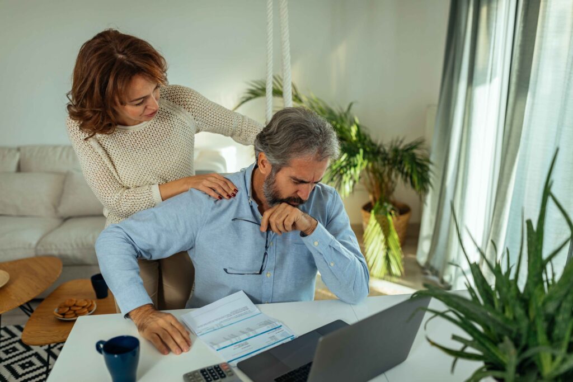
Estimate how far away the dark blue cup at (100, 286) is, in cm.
235.2
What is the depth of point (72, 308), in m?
2.199
